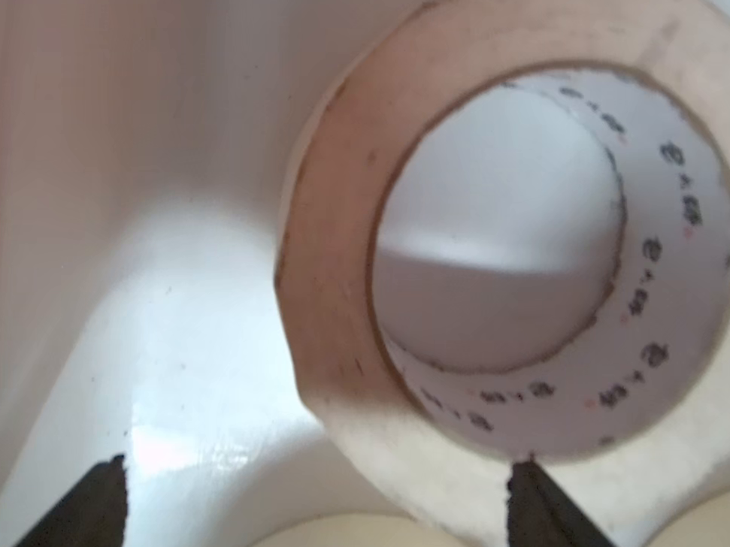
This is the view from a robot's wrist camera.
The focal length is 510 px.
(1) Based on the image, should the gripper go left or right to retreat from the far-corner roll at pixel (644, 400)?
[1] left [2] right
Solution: 1
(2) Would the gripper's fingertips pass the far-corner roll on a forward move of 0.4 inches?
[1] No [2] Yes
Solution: 1
